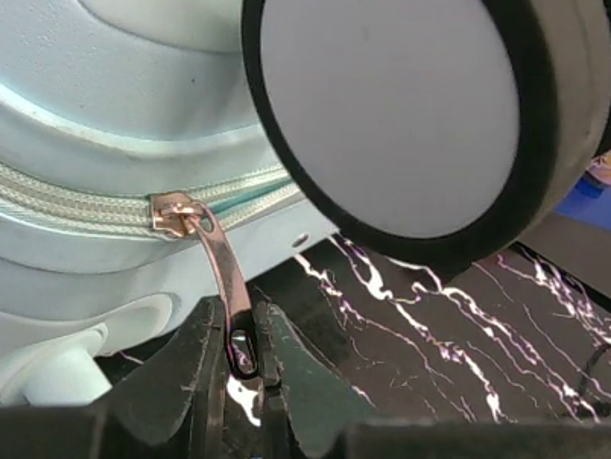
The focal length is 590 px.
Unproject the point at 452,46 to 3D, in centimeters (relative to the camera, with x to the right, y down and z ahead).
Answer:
(2.4, -3.1, 10.3)

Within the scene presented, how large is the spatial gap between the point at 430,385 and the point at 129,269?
0.231 m

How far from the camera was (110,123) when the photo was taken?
14.4cm

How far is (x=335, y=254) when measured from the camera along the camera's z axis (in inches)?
15.10

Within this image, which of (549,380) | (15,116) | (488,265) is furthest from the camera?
(488,265)

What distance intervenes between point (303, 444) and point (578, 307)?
0.484m

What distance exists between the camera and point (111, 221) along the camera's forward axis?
0.521ft

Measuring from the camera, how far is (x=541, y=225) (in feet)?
1.775

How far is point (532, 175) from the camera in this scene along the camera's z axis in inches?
4.23

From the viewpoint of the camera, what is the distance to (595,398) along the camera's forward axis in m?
0.431

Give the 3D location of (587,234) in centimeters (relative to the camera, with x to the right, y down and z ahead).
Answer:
(26.0, 0.5, 57.1)

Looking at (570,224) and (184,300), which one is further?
(570,224)

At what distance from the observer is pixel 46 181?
0.491 feet

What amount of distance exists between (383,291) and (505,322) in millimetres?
105

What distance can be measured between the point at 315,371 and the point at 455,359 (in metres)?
0.302

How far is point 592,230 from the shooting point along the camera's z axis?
578 mm

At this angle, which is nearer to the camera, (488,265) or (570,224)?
(488,265)

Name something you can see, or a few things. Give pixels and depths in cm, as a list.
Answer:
- wheel [418,73]: 10.8 cm
